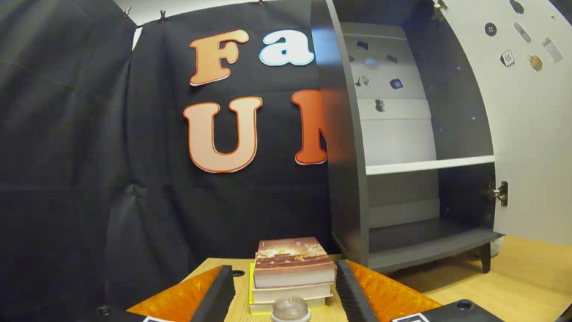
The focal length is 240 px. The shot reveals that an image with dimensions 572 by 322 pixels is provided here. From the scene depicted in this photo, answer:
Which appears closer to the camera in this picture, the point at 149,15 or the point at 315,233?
the point at 315,233

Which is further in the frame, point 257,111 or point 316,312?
point 257,111

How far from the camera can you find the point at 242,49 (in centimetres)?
87.2

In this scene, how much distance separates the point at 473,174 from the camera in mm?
473

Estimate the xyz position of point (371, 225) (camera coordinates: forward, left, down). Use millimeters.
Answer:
(632, -252, 215)

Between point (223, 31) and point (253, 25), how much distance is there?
14.1 centimetres

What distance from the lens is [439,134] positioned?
64.0 cm

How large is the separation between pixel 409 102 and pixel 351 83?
0.405 metres

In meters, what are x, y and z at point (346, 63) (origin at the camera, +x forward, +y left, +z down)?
(0.403, -0.115, -0.211)

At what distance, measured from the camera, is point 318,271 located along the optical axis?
0.457 m

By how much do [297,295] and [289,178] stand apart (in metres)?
0.460

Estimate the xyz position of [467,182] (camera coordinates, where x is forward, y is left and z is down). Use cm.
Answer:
(49.8, -49.7, 6.6)

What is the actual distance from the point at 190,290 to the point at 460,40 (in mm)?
757

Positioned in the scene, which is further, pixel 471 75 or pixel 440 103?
pixel 440 103

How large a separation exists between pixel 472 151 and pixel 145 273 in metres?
1.204

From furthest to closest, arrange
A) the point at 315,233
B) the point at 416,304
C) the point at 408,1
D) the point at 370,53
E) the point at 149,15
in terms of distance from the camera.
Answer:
the point at 149,15
the point at 315,233
the point at 370,53
the point at 408,1
the point at 416,304

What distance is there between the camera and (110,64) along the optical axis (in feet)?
2.341

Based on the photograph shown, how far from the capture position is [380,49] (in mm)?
705

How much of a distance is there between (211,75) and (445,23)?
877 mm

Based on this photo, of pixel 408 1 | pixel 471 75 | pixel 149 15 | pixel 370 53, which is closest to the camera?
pixel 471 75

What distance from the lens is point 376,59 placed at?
0.702 meters

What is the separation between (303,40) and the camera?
2.824ft

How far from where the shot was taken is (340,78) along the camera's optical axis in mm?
443
